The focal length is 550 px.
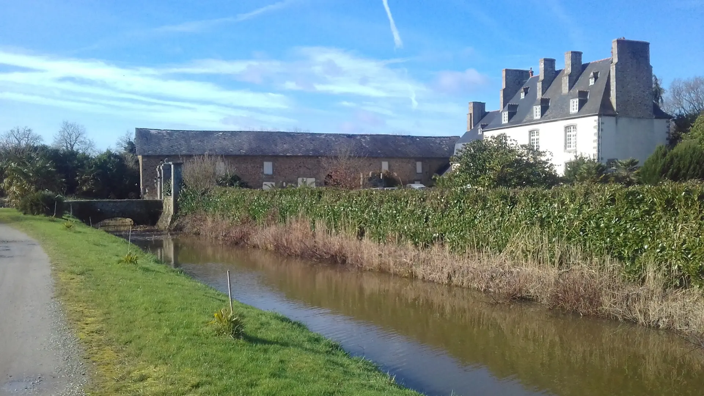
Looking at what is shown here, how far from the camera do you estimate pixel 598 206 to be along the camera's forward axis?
11180 millimetres

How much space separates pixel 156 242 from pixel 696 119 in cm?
2886

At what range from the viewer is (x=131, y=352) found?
6.20 m

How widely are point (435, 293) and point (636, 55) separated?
28798 mm

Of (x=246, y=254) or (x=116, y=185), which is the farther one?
(x=116, y=185)

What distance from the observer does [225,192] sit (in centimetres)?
2700

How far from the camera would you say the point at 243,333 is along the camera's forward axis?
7070 mm

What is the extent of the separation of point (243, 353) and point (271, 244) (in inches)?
577

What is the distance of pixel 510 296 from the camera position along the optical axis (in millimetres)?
12000

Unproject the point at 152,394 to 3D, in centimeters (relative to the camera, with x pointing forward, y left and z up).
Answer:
(505, 182, -180)

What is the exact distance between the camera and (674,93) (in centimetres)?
5116

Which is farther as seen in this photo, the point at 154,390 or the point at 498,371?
the point at 498,371

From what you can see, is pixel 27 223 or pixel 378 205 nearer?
pixel 378 205

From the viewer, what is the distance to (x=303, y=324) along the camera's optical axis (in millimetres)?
9656

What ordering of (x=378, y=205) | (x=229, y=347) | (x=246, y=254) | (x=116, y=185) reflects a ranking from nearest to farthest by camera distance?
(x=229, y=347), (x=378, y=205), (x=246, y=254), (x=116, y=185)

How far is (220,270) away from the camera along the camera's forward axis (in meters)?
16.7

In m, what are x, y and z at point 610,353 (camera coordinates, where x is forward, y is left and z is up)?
(8.74, -4.09, -2.46)

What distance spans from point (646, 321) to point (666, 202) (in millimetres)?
2175

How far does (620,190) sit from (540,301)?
9.05 feet

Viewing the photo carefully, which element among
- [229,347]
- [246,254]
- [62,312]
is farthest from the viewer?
[246,254]

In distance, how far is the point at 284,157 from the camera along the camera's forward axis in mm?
43031

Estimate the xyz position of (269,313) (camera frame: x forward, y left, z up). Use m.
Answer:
(9.56, 1.43, -2.00)

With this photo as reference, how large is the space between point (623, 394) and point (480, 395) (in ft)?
6.18
